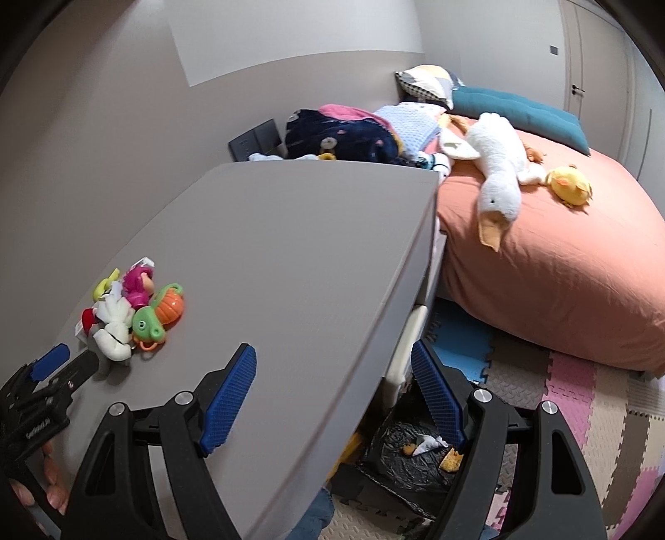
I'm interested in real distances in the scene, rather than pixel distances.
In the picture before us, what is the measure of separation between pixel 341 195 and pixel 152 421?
311 millimetres

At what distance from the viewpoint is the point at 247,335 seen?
204 millimetres

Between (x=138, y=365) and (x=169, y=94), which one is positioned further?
(x=169, y=94)

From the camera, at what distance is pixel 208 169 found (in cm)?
51.5

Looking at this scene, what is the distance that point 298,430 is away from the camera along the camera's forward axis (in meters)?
0.148

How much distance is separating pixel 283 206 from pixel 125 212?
1.152 feet

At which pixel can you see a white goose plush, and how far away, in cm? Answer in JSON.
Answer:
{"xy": [498, 165], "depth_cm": 67.0}

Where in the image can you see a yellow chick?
(570, 185)

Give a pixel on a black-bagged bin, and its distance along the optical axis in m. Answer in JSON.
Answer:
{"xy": [398, 457], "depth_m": 0.659}

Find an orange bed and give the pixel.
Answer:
(560, 270)

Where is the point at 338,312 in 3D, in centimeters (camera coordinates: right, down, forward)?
(0.4, 2.6, 20.5)

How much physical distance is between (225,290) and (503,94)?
213.5 cm

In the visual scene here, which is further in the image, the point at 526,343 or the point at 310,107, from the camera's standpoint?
the point at 526,343

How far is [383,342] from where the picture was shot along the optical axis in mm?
249

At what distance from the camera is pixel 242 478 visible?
0.126m

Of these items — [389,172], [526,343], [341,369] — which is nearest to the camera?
[341,369]

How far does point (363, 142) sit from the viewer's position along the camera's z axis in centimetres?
51.8

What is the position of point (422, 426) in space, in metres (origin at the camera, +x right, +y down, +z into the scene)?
(0.292, 0.484, 0.704)

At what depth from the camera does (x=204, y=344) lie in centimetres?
20.6

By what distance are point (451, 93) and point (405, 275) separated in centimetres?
181.5

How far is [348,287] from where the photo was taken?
0.720ft
